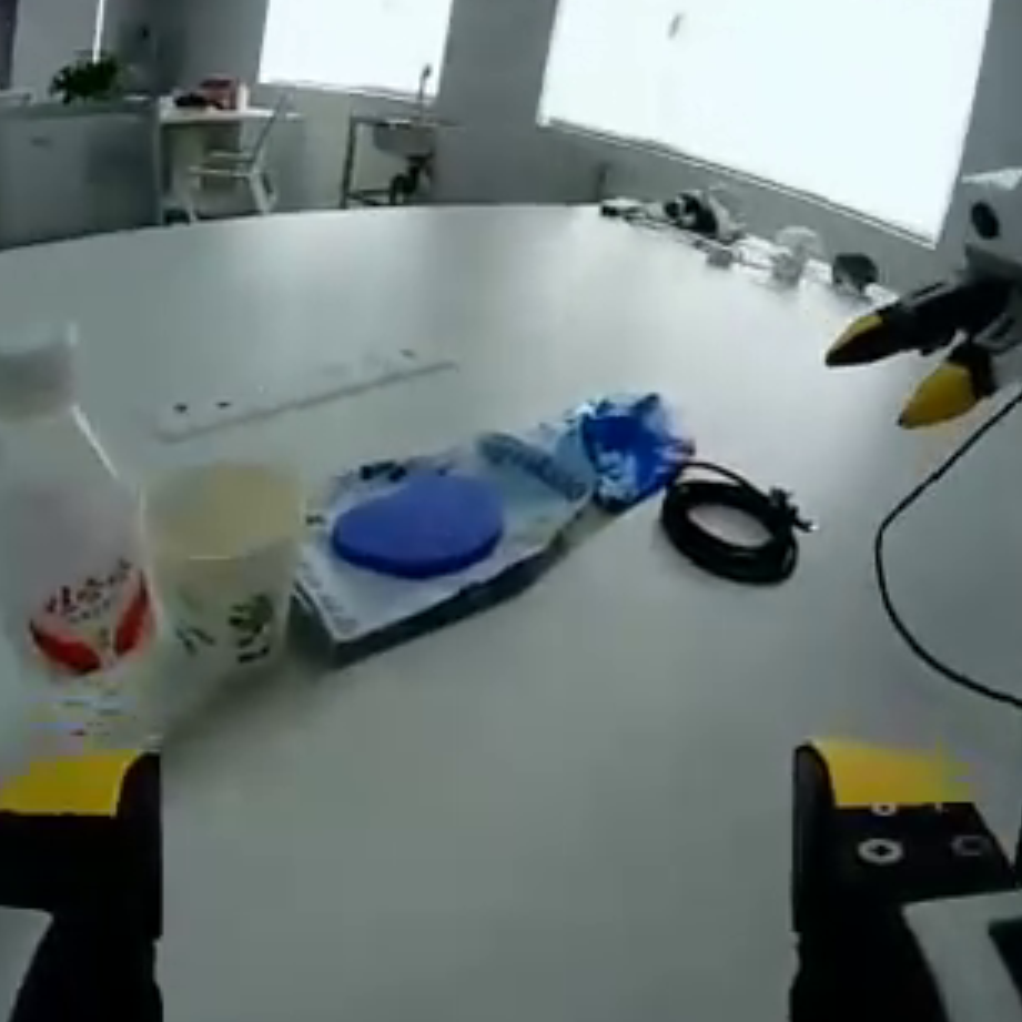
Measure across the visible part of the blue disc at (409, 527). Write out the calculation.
True size ≈ 9.7 cm
Edges: (334, 527), (501, 527)
Apparent size = 501 - 334 = 167 px
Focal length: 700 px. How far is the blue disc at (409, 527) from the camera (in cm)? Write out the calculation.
Distance from the camera = focal length · true size / apparent size = 700 · 9.7 / 167 = 40.7 cm
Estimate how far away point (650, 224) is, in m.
1.635
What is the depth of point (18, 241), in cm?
125.8
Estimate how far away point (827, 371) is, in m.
0.859
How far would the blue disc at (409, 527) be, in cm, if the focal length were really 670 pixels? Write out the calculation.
Distance from the camera = focal length · true size / apparent size = 670 · 9.7 / 167 = 38.9 cm
